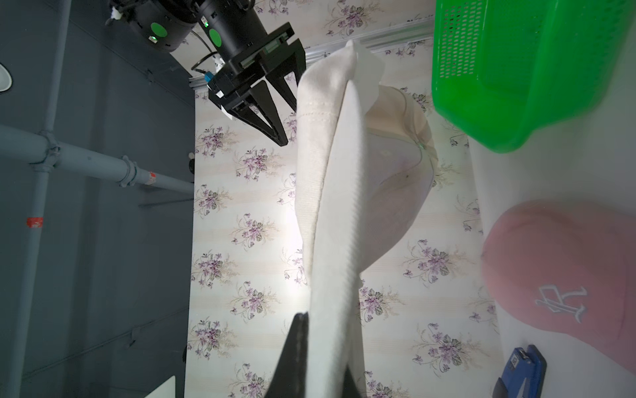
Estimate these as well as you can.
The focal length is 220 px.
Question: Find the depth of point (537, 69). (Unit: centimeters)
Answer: 24.1

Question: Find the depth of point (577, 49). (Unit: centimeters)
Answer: 23.3

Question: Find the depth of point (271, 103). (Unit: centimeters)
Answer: 24.3

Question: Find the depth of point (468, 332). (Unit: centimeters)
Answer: 58.6

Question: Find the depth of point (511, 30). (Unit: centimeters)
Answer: 40.4

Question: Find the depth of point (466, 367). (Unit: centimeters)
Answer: 57.8

